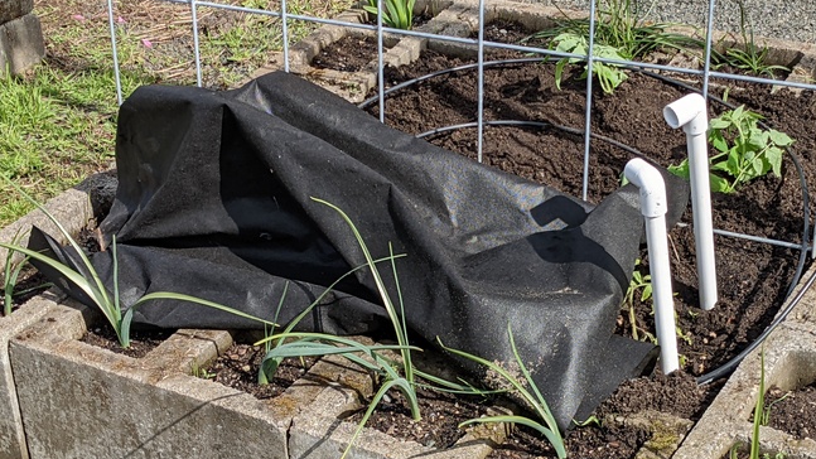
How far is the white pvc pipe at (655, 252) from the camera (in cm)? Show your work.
Edges: (636, 157), (678, 368)
Real size ≈ 39.9 cm
Size in pixels = sqrt((678 - 636)^2 + (368 - 157)^2) = 215 px
Focal length ≈ 1270 px
Distance from the camera = focal length * real size / size in pixels = 1270 * 39.9 / 215 = 235.7 cm
